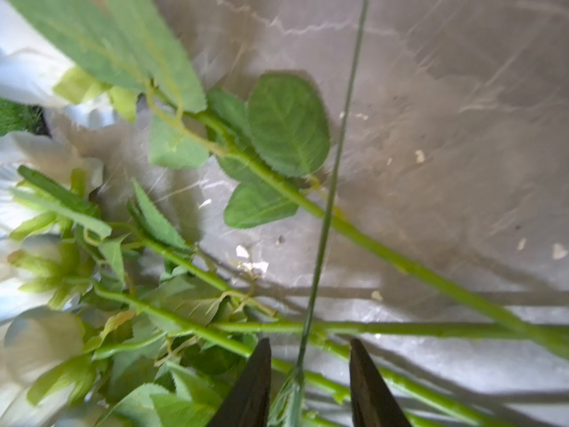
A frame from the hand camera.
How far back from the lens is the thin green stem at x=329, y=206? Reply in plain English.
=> The distance from the camera to the thin green stem at x=329, y=206 is 11.1 cm.
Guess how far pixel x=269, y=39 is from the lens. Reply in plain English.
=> From the lens, pixel x=269, y=39 is about 11.4 cm away.
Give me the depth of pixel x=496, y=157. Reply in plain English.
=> In this image, the depth of pixel x=496, y=157 is roughly 7.6 cm.
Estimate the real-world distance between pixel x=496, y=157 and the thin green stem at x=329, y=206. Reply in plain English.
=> Between pixel x=496, y=157 and the thin green stem at x=329, y=206, the distance is 6.4 cm.
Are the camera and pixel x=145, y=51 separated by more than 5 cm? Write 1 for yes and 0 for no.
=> 1
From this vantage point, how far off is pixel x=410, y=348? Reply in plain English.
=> The camera sees pixel x=410, y=348 at a depth of 10.2 cm.
